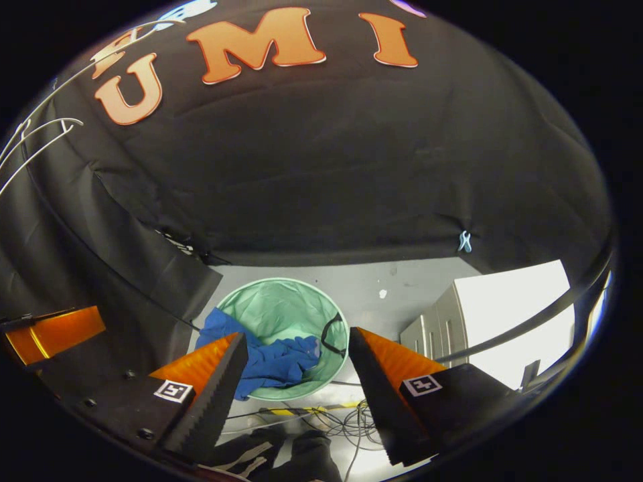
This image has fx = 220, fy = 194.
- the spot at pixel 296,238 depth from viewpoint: 102.2 centimeters
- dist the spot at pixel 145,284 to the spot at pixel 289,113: 106.6 centimeters
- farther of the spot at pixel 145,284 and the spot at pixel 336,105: the spot at pixel 145,284
